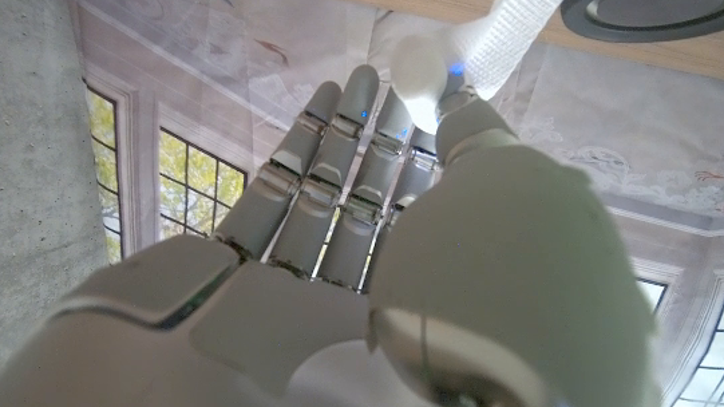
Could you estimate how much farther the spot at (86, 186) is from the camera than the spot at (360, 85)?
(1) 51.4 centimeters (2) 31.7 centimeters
1

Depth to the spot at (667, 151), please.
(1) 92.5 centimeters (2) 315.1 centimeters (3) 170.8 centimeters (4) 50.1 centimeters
4

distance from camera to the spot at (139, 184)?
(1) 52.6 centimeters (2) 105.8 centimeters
1

